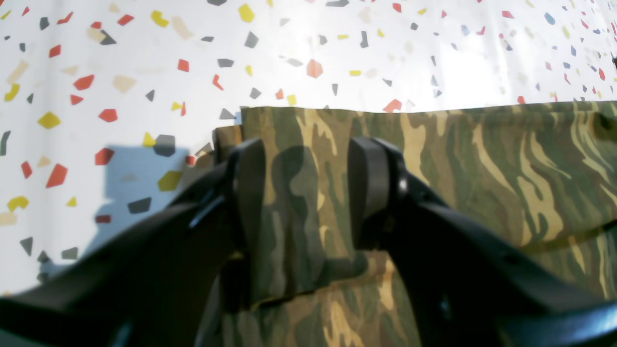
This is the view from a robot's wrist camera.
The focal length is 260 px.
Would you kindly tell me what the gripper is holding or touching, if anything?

Nothing clearly visible between the fingers

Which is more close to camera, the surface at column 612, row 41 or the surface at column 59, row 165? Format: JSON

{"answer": "surface at column 59, row 165"}

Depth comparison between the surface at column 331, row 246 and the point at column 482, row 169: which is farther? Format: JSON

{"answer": "point at column 482, row 169"}

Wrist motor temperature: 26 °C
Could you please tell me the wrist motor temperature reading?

The wrist motor temperature is 26 °C.

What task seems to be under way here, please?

The robot seems to be handling a piece of fabric, perhaps to fold or straighten it.

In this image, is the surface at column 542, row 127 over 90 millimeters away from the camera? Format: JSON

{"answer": true}

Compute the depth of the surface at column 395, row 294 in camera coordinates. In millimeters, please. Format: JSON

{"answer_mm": 171}

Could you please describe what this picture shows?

Two dark, blurry gripper fingers are seen in front of a camouflage-patterned piece of fabric lying on a white surface with colourful terrazzo-like specks.

